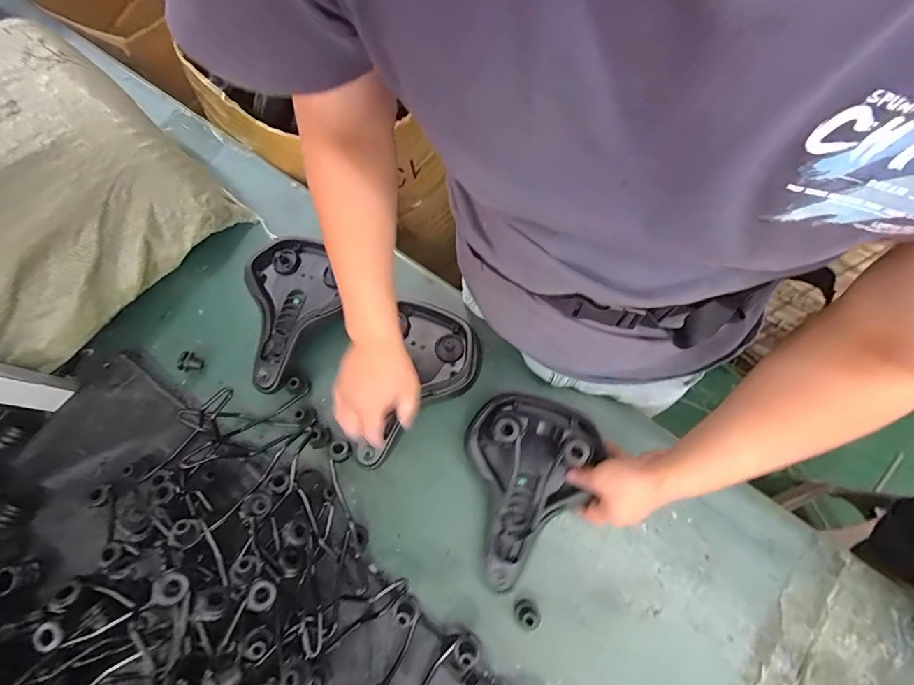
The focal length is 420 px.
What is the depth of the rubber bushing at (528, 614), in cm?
54.7
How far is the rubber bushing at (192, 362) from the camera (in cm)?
68.2
